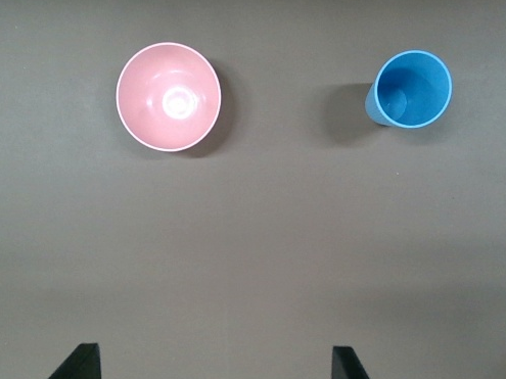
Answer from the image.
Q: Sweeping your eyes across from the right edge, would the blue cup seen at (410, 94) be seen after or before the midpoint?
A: before
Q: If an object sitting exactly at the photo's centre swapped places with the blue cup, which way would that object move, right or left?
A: right
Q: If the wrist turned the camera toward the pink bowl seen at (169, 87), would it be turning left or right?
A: left
